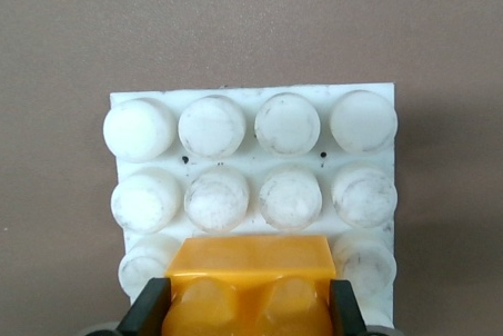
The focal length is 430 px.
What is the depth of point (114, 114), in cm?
17.3
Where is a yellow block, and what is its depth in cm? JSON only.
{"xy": [247, 292], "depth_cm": 15.1}
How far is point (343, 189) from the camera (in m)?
0.175
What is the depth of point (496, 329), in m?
0.211
